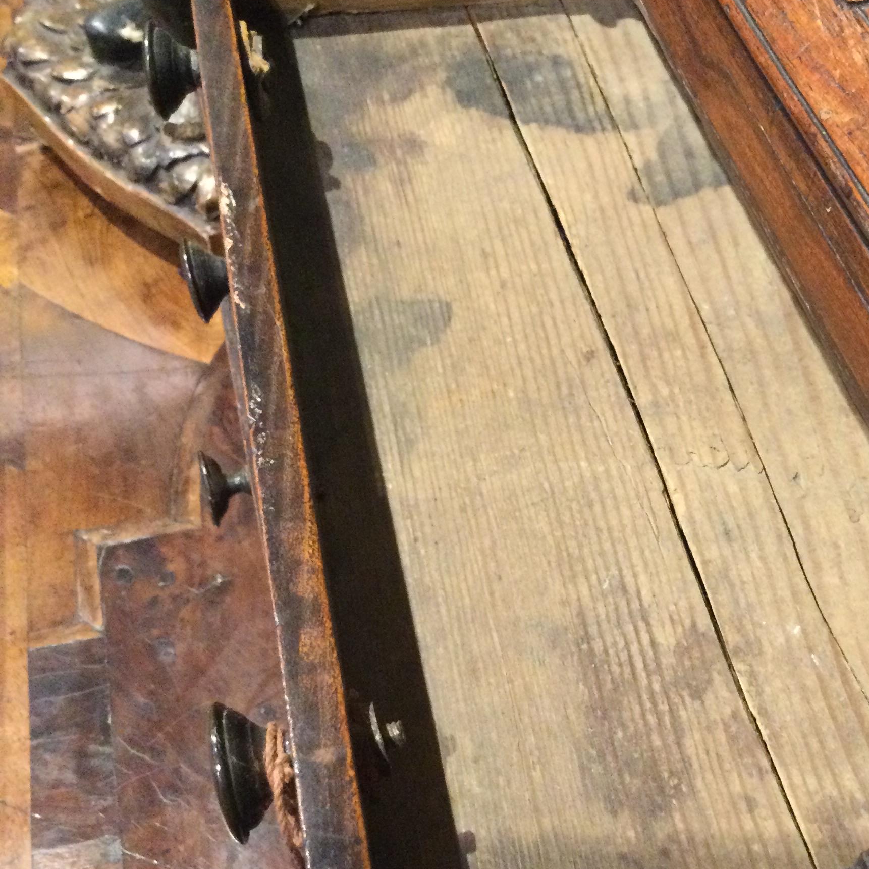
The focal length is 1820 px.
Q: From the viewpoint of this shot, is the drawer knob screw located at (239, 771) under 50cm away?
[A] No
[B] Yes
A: B
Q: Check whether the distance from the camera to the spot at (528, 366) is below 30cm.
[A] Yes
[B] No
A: B
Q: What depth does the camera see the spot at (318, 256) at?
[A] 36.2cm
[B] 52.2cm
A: B
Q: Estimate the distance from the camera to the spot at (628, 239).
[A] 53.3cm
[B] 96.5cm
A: A
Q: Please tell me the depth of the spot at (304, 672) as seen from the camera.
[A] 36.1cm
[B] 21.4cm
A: A
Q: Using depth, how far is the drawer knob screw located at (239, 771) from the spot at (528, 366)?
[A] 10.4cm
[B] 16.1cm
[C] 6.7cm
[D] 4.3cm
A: B
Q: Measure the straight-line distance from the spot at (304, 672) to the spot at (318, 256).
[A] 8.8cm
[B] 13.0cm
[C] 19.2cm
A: C
